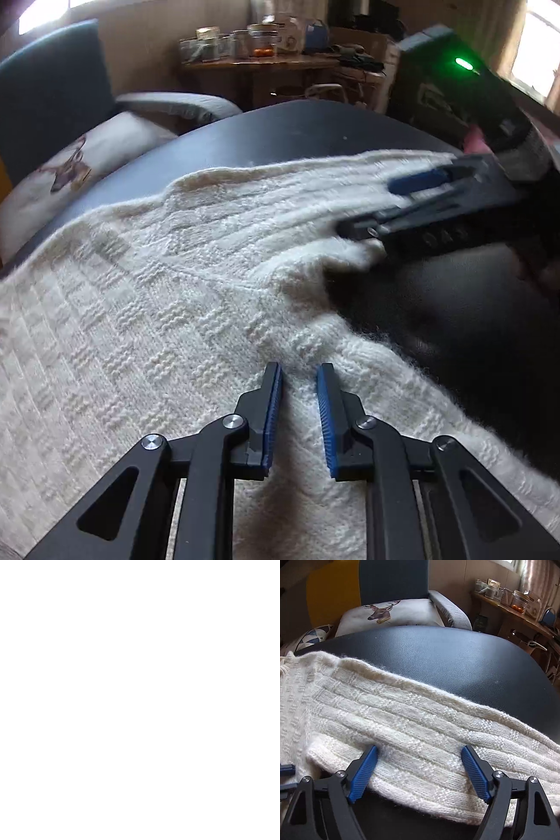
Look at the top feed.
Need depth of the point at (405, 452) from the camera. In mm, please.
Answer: 57 mm
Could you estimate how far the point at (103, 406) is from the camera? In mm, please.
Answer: 104 mm
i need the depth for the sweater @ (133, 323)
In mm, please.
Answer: 134 mm
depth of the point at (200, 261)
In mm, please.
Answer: 160 mm
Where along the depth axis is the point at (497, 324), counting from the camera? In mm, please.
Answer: 140 mm
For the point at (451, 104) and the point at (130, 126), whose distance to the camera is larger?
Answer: the point at (451, 104)
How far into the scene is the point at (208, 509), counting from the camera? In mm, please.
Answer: 42 mm
